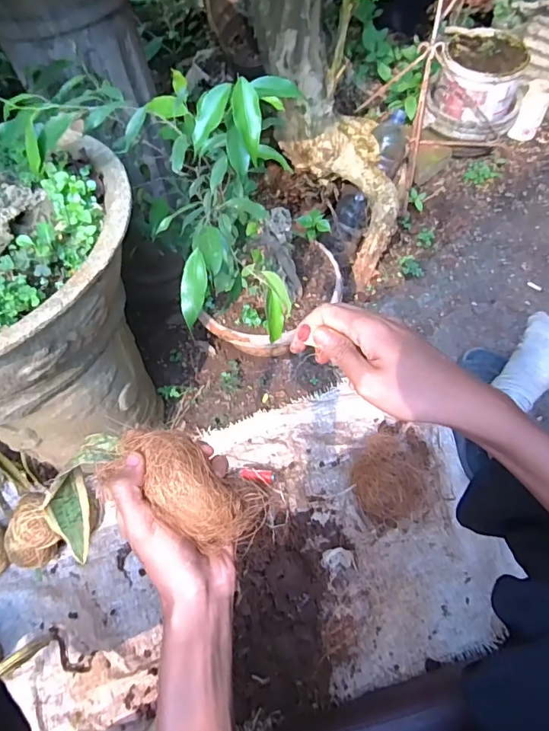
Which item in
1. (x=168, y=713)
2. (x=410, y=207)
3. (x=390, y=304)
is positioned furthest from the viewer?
(x=410, y=207)

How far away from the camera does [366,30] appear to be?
116.8 cm

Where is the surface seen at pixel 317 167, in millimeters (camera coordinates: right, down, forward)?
(87, -403, 928)

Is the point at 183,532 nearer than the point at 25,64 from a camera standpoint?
Yes

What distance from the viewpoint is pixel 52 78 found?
594 mm

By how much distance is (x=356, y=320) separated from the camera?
1.072 ft

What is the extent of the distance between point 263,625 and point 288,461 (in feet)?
0.798

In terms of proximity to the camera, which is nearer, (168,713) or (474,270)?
(168,713)

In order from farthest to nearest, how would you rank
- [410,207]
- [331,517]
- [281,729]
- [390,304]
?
[410,207], [390,304], [331,517], [281,729]

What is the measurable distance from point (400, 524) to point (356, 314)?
47.5 centimetres

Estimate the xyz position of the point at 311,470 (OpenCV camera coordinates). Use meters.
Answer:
(0.062, 0.174, 0.754)

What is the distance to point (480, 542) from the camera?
0.656m

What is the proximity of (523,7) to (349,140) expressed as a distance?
21.92 inches

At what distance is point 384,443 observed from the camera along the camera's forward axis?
74.3cm

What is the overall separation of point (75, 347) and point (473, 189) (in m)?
1.003

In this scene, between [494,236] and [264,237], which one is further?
[494,236]

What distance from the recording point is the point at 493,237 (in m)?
1.007

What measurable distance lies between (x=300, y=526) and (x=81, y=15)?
0.734 meters

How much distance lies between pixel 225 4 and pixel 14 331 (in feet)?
3.482

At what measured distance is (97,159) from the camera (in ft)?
1.652

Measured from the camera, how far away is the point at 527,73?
1.107 m

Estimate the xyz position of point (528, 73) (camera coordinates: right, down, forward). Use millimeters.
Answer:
(628, -723, 1130)

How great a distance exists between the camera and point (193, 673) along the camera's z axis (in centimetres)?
30.6
